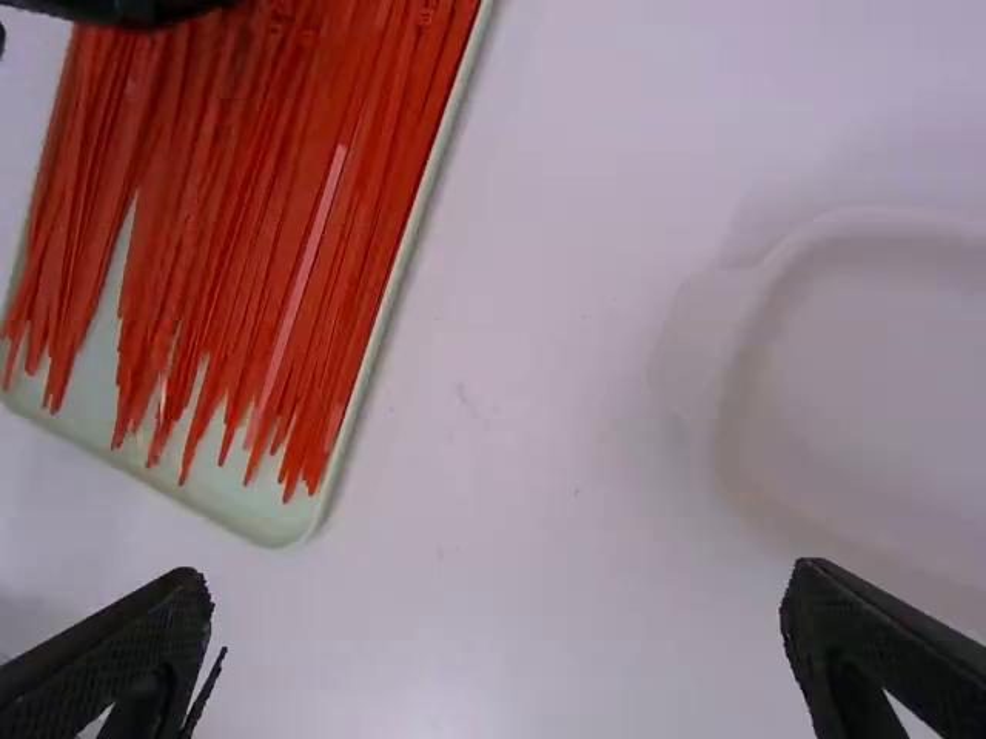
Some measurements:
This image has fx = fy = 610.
0.51 m forward along the gripper axis — would that still leave it short of the pale green tray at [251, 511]? Return a boolean. -> false
How far does the pale green tray sit to either side of the jaws (meters)? -> Probably 0.141 m to the left.
